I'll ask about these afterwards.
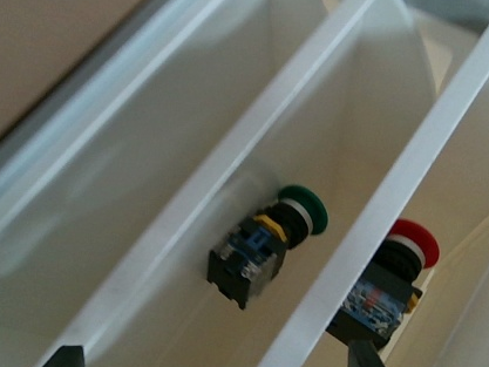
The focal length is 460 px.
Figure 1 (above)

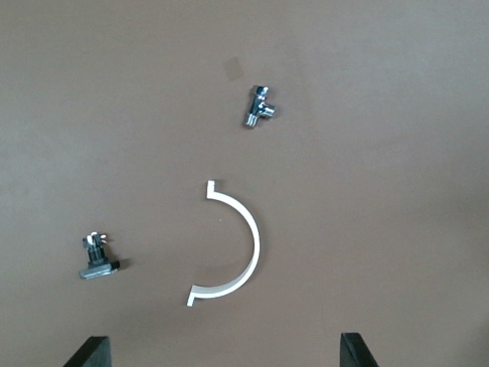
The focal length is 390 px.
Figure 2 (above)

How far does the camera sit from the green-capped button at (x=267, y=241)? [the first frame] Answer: roughly 258 mm
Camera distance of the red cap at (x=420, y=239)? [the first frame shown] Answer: roughly 302 mm
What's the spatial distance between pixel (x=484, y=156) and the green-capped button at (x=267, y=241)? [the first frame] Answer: roughly 148 mm
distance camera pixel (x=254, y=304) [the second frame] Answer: roughly 611 mm
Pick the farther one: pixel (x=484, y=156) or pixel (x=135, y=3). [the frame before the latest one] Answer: pixel (x=484, y=156)
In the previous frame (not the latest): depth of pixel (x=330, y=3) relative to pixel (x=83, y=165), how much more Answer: roughly 43 mm
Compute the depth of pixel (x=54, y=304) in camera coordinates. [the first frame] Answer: roughly 238 mm
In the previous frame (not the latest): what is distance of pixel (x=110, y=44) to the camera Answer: roughly 224 mm
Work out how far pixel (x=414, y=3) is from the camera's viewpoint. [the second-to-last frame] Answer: roughly 238 mm
